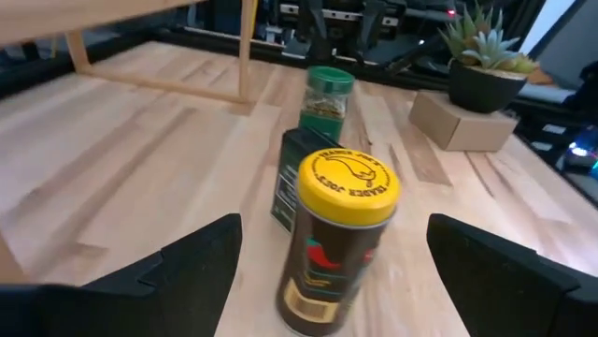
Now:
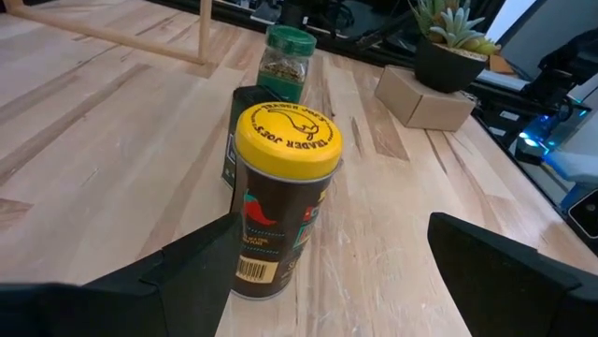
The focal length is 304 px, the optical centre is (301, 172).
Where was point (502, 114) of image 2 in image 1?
[545, 128]
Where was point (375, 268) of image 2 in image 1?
[430, 302]
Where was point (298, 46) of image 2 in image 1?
[338, 85]
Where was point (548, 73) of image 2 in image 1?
[593, 84]
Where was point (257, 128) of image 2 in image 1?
[319, 178]
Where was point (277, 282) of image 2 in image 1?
[337, 321]
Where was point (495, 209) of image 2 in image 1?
[554, 234]
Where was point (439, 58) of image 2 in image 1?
[475, 81]
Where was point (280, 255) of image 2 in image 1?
[341, 295]
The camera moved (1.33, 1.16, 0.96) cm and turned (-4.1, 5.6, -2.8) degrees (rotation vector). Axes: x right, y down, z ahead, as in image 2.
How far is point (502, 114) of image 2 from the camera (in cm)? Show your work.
Same point in image 1: (545, 128)
Lens distortion: small
Corrected for the turn = (545, 128) rotated by (4.1, -5.6, 2.8) degrees = (504, 120)
Parallax in y = 120 − 114 = 6 px, too small to triangulate
Depth ≈ 63.6 cm
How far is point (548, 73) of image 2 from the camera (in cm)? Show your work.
Same point in image 1: (593, 84)
Lens distortion: small
Corrected for the turn = (593, 84) rotated by (4.1, -5.6, 2.8) degrees = (550, 81)
Parallax in y = 81 − 73 = 8 px, too small to triangulate
Depth ≈ 60.2 cm
